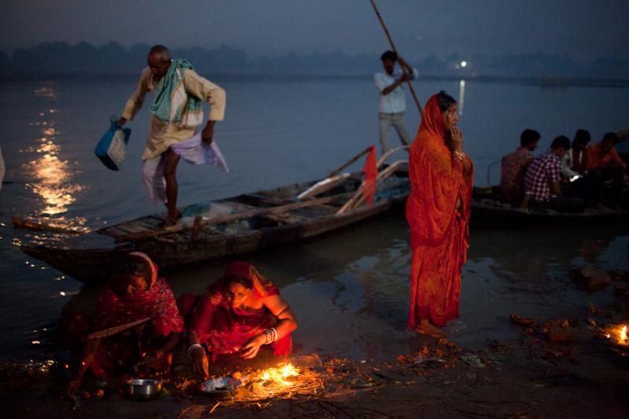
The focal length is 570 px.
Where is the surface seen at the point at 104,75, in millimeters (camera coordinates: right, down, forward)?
(-24981, -15876, 67375)

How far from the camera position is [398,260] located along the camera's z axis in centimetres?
689

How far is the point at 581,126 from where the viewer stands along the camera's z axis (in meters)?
22.0

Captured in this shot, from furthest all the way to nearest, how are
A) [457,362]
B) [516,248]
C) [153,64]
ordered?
[516,248] → [153,64] → [457,362]

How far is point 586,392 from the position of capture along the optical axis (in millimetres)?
3291

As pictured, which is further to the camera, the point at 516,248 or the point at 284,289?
the point at 516,248

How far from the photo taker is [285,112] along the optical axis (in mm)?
26062

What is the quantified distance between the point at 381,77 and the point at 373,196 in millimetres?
2877

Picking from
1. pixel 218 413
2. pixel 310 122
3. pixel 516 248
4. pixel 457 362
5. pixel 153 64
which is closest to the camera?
pixel 218 413

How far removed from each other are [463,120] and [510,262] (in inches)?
699

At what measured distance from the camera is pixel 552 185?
739 cm

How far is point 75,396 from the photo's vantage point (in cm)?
322

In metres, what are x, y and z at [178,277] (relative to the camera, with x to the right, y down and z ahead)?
(-1.42, 0.71, 5.95)

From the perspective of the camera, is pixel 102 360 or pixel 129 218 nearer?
pixel 102 360

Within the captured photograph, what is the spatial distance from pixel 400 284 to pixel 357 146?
10.7 meters

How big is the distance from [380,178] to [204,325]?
205 inches

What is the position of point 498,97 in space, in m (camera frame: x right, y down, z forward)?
(12.84, -7.81, 39.69)

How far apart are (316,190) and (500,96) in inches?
1467

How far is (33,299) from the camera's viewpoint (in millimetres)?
5332

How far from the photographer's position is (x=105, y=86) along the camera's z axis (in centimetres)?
4397

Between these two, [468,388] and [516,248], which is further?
[516,248]

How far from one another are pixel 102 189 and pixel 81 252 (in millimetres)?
4979

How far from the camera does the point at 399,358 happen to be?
13.1 ft
